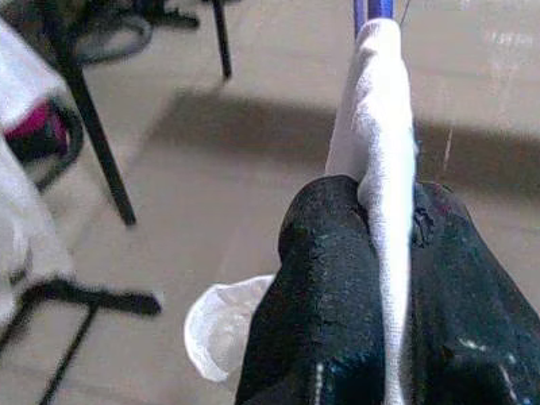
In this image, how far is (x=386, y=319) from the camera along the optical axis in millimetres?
64

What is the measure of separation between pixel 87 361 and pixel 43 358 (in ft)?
0.25

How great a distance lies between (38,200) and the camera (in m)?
0.85

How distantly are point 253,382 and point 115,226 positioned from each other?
1.19 metres

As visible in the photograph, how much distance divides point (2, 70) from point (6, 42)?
37 millimetres

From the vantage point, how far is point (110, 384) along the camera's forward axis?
0.98m

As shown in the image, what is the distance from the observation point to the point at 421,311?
6.3cm

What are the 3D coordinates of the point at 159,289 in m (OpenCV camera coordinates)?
(-0.207, 0.167, 1.094)

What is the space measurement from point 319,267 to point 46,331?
43.38 inches

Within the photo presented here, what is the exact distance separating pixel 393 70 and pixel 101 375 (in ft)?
3.30

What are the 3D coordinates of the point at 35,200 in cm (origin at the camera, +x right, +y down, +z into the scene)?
(-33.8, -0.4, 84.1)

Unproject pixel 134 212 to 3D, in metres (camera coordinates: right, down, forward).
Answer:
(-0.288, 0.022, 1.225)

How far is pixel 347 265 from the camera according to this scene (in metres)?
0.06

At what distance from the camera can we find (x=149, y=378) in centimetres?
98.6

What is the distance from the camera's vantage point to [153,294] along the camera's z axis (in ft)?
3.49

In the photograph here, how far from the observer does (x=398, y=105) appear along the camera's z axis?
0.08 meters

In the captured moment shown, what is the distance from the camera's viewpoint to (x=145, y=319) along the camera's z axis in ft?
3.46

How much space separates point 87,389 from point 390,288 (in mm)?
1018
